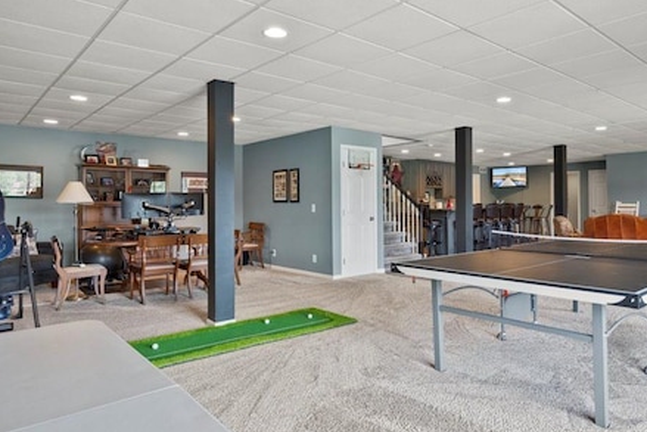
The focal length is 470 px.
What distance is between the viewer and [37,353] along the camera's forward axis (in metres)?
1.15

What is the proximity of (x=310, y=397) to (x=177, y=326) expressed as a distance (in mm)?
2255

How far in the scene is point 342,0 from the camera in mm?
3010

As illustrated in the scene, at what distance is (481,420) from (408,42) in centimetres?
281

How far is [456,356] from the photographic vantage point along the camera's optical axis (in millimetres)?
3634

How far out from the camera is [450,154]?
12.0 metres

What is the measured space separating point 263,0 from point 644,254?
3.52 metres

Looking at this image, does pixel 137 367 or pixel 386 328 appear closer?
pixel 137 367

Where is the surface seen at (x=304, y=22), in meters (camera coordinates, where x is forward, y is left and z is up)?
(3.39, 0.13, 1.39)

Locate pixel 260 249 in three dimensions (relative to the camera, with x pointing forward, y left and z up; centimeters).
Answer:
(921, 119, -65)

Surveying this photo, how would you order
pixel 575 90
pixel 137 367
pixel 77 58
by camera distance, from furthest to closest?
pixel 575 90 → pixel 77 58 → pixel 137 367

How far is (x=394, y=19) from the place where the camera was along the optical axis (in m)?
3.29

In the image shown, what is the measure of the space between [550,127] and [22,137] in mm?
8529

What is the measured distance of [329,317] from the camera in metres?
4.97

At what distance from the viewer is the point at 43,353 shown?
3.76ft

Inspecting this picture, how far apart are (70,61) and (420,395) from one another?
160 inches

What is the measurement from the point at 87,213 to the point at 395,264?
649 cm

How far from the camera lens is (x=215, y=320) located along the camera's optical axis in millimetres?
4791

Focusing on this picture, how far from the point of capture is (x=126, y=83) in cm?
510

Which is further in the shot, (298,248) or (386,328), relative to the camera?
(298,248)

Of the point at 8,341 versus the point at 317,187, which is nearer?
the point at 8,341

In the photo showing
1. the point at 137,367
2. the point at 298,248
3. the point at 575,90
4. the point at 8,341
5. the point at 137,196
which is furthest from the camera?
the point at 298,248

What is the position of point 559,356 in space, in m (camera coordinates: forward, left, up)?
(3.55, -1.86, -1.10)
